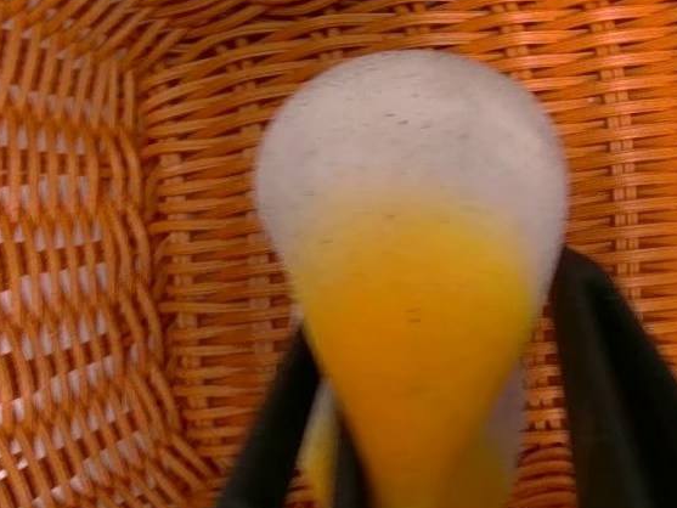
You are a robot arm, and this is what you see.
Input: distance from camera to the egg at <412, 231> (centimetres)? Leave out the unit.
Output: 8.4
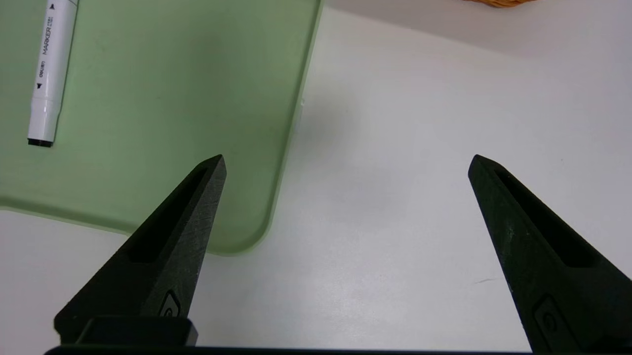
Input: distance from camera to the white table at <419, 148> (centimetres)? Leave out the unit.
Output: 28.4
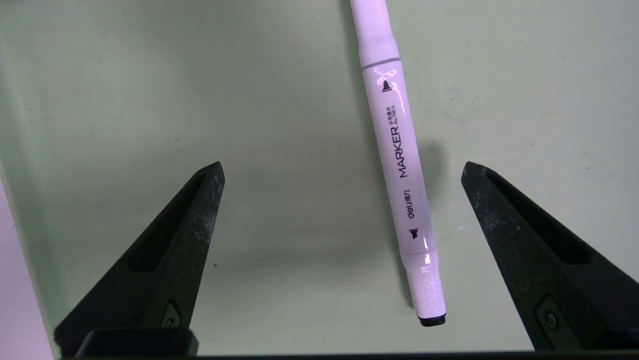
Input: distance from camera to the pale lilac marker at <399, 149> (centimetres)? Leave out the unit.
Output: 13.1
